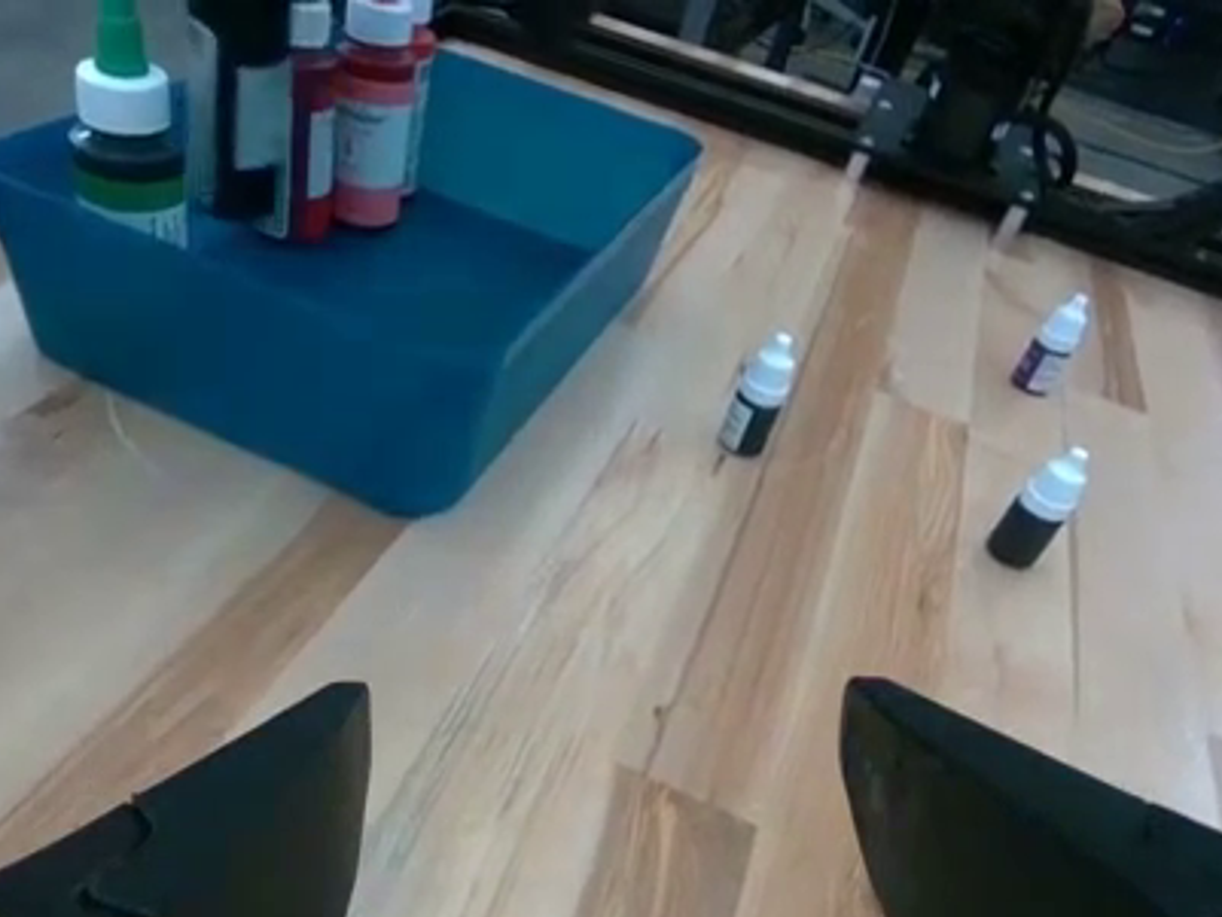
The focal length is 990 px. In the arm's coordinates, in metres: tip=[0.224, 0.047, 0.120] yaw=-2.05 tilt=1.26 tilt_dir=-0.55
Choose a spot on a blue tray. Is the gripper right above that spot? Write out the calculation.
Blue tray: pixel (455, 306)
Going straight down, the gripper lands: below the picture
Offset right in the picture ≈ -0.020 m
Offset up in the picture ≈ 0.337 m
Picture right, in the arm's axes = (cos(yaw), sin(yaw)) = (cos(-2.05), sin(-2.05)) = (-0.461, -0.887)
Picture up, in the arm's axes = (-sin(yaw), cos(yaw)) = (0.887, -0.461)
Move = offset right × picture right + offset up × picture up = -0.020 × (-0.461, -0.887) + 0.337 × (0.887, -0.461) = (0.308, -0.138) m
Goal = tip + move = (0.224, 0.047) + (0.308, -0.138) = (0.532, -0.091) m
Length of the move = √(0.308² + (-0.138)²) = 0.338 m
Lined up (within 0.02 m)? 0.338 ≥ 0.02, so no
